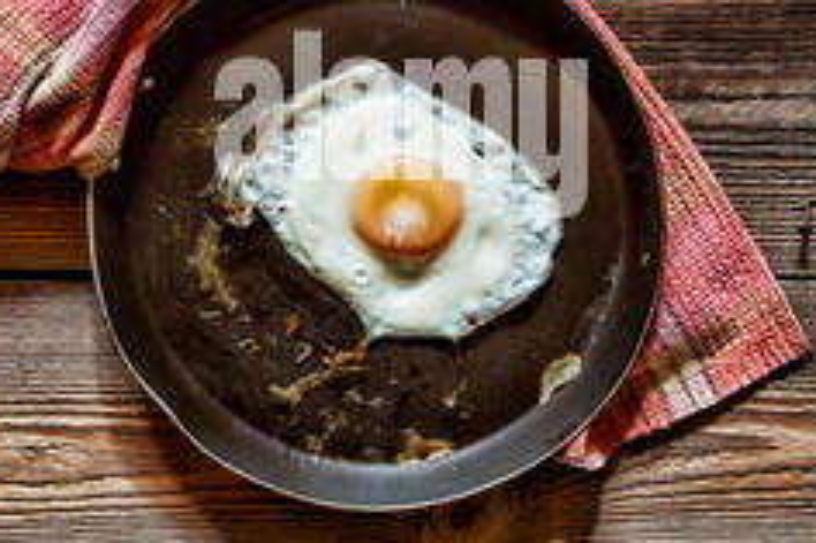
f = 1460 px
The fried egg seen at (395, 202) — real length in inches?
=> 4.9in.
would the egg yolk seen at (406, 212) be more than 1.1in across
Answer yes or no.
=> Yes.
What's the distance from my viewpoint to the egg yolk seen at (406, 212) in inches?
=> 21.5in.
